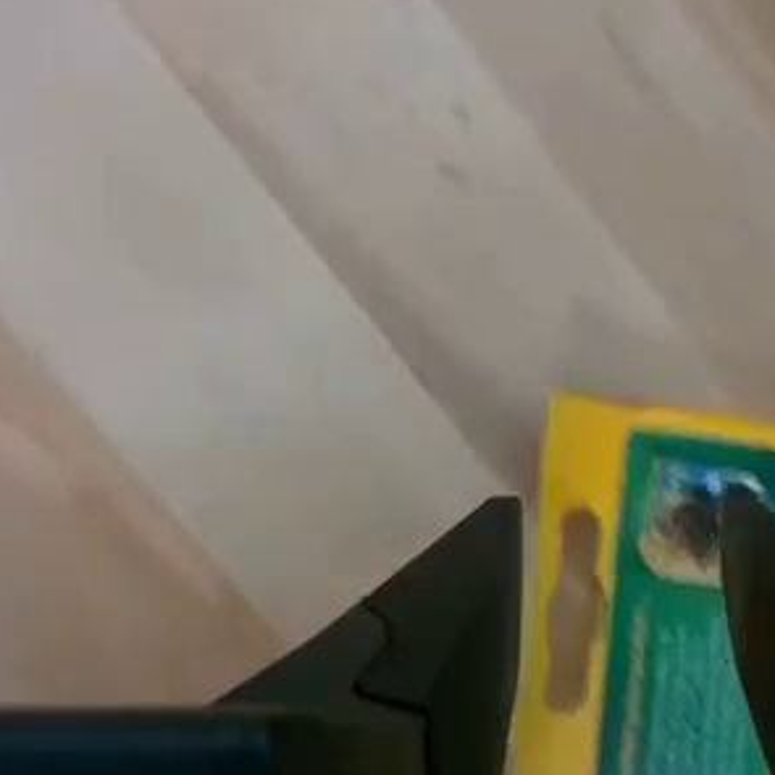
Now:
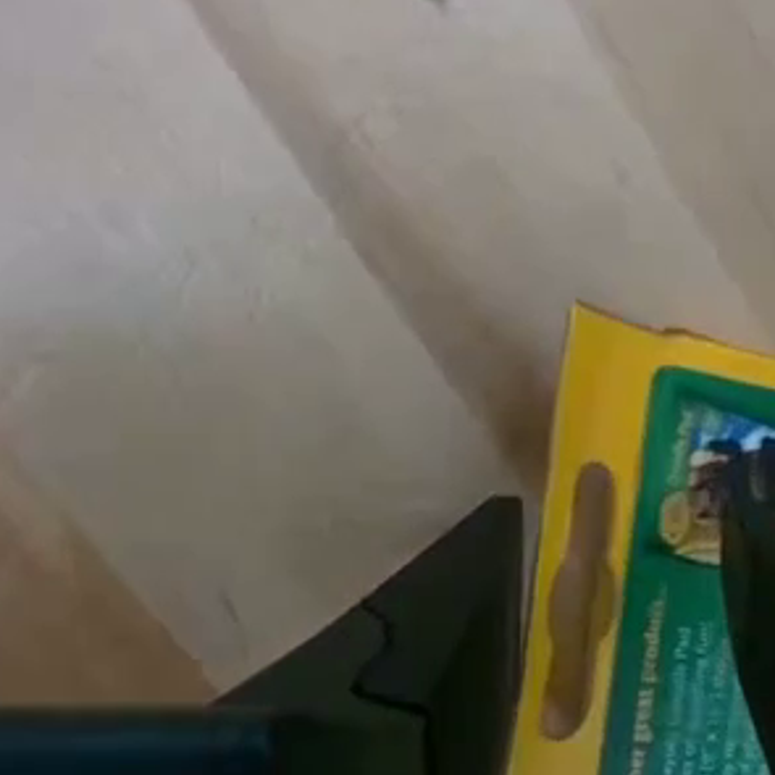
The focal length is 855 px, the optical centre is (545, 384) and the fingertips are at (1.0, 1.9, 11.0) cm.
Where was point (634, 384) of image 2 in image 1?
[610, 446]
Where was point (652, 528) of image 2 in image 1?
[634, 556]
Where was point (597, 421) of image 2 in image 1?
[579, 476]
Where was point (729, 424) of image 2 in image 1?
[695, 472]
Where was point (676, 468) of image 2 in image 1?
[651, 508]
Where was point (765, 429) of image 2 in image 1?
[728, 474]
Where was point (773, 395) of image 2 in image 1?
[732, 447]
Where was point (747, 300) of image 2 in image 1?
[710, 365]
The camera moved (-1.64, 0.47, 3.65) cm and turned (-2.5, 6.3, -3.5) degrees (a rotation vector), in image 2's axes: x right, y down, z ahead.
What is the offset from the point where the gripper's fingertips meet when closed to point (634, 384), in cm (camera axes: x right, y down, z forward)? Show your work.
Match in image 1: (610, 446)
Lens distortion: small
Without the rotation = (610, 446) rotated by (2.5, -6.3, 3.5) degrees = (513, 409)
Disparity in x = 513 - 634 = -121 px
Pixels from centre = 513 - 545 = -32 px
Depth = (focal length × move right - pixels from centre × move ahead) / disparity = (855 × (-1.64) - (-32) × 3.65) / (-121) = (-1402.2 - (-116.8)) / (-121) = -1285.4 / (-121) = 10.6 cm
Right of the camera = (x - centre x) × depth / focal length = (634 - 545) × 10.6 / 855 = 1.1 cm
Down from the camera = (y - centre y) × depth / focal length = (384 - 384) × 10.6 / 855 = 0.0 cm
Offset = (right, down, depth) - fingertips = (1.1, 0.0, 10.6) - (1.0, 1.9, 11.0) = (0.1, -1.9, -0.4) cm
Between the fingers? no
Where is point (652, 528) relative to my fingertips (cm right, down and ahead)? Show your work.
Match in image 1: (634, 556)
Lens distortion: small
Without the rotation = (634, 556) rotated by (2.5, -6.3, 3.5) degrees = (530, 519)
Disparity in x = 530 - 652 = -122 px
Pixels from centre = 530 - 545 = -15 px
Depth = (focal length × move right - pixels from centre × move ahead) / disparity = (855 × (-1.64) - (-15) × 3.65) / (-122) = (-1402.2 - (-54.75)) / (-122) = -1347.45 / (-122) = 11.0 cm
Right of the camera = (x - centre x) × depth / focal length = (652 - 545) × 11.0 / 855 = 1.4 cm
Down from the camera = (y - centre y) × depth / focal length = (528 - 384) × 11.0 / 855 = 1.9 cm
Offset = (right, down, depth) - fingertips = (1.4, 1.9, 11.0) - (1.0, 1.9, 11.0) = (0.4, 0.0, 0.0) cm
Between the fingers? yes
